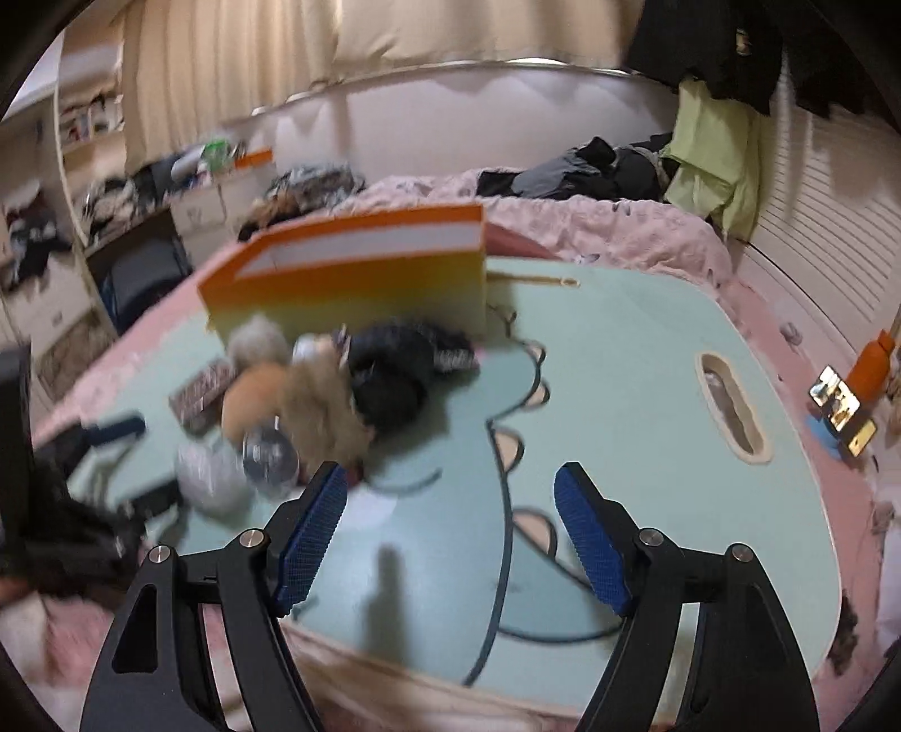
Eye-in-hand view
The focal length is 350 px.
**Determine the physical width of the black cloth at (395, 359).**
My estimate is 4.6cm.

**depth of the black cloth at (395, 359)**
The camera is 15.6cm from the black cloth at (395, 359).

